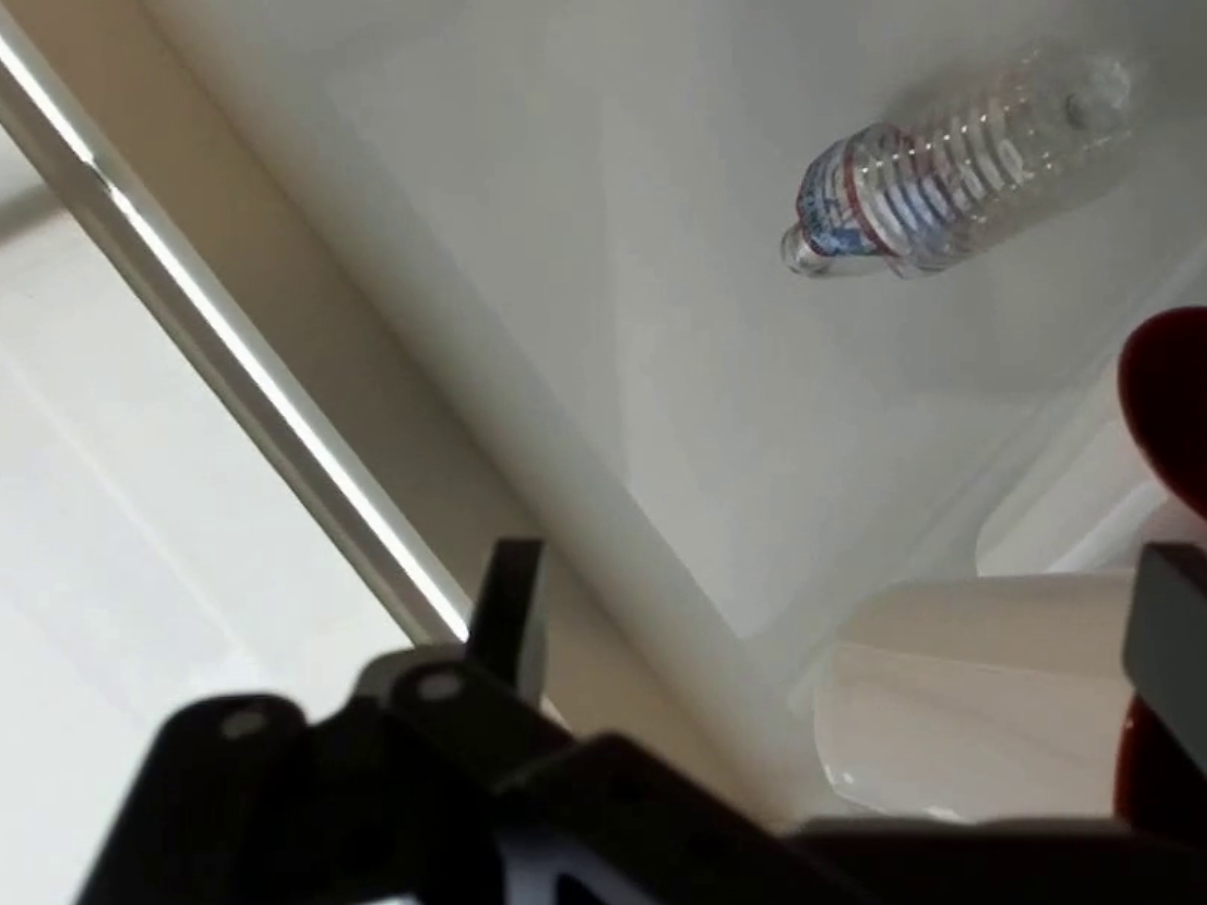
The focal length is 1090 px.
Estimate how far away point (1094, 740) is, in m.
0.198
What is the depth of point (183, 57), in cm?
103.5
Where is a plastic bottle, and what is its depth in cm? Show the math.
Location: (926, 190)
Endpoints: (930, 108), (993, 243)
Apparent size = √((993 − 930)² + (243 − 108)²) = 149 px
Physical size ≈ 6.1 cm
Depth = focal length × physical size / apparent size = 1090 × 6.1 / 149 = 44.6 cm
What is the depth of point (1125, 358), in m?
0.324
